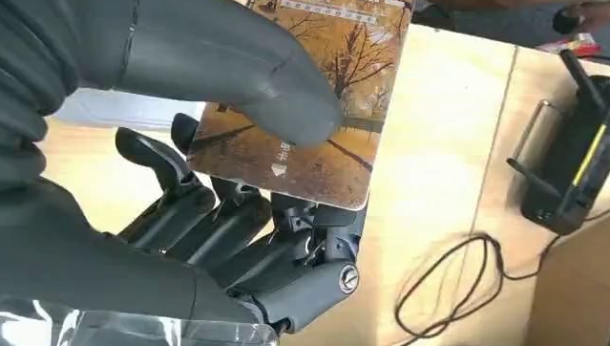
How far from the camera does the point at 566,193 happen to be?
45.1cm

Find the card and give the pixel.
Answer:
[332, 71]

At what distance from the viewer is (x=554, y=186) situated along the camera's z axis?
464 millimetres

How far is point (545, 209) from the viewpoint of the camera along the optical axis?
470 millimetres

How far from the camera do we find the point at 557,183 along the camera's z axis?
1.521 feet

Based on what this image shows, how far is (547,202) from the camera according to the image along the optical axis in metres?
0.47

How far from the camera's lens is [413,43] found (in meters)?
0.36
